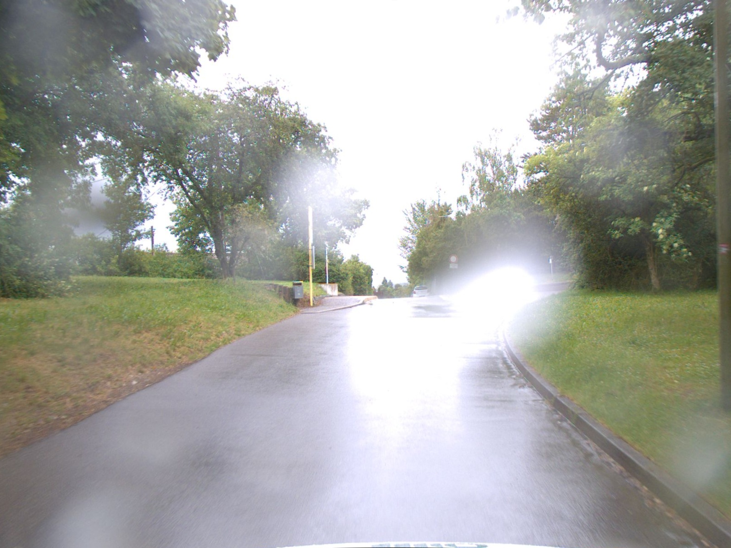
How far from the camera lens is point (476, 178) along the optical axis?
5406 centimetres

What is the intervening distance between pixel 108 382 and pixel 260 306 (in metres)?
10.8

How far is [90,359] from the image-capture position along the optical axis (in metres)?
9.55

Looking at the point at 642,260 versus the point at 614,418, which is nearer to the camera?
the point at 614,418

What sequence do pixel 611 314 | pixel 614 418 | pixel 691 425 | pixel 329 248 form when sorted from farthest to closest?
pixel 329 248 → pixel 611 314 → pixel 614 418 → pixel 691 425

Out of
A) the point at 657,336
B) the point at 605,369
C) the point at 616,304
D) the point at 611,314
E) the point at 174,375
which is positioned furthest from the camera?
the point at 616,304

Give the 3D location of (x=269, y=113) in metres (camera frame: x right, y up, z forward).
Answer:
(-3.23, 5.14, 24.95)

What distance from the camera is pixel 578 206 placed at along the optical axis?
81.1ft

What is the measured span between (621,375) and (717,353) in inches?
67.2

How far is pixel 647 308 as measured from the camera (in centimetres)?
1576

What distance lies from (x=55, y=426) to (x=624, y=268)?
20938 mm

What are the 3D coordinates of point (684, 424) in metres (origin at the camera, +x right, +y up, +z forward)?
(2.63, -1.19, 6.01)

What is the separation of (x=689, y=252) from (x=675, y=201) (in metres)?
2.09

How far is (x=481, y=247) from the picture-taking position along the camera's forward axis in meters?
54.5

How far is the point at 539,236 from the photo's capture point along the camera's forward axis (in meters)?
49.6

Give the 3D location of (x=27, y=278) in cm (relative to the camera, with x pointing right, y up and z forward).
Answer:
(-813, -10, 1809)

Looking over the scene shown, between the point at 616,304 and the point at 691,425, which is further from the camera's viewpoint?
the point at 616,304

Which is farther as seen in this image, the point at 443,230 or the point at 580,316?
the point at 443,230

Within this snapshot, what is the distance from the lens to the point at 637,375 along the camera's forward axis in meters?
7.99

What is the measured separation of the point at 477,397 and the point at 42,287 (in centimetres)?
1323

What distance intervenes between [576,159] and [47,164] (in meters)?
15.1

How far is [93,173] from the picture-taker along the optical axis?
2378cm

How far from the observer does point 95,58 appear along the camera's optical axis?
9.02m
